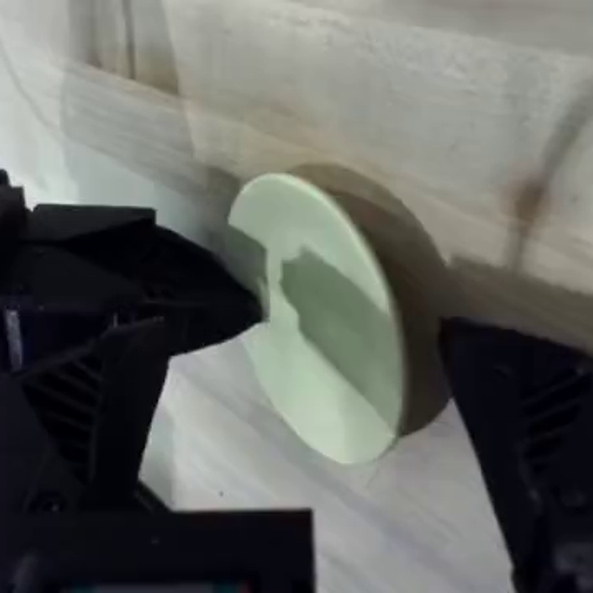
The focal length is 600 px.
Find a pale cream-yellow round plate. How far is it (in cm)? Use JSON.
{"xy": [323, 346], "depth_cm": 23.4}
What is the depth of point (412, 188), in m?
0.198
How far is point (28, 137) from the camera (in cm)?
38.7
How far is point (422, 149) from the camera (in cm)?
19.1
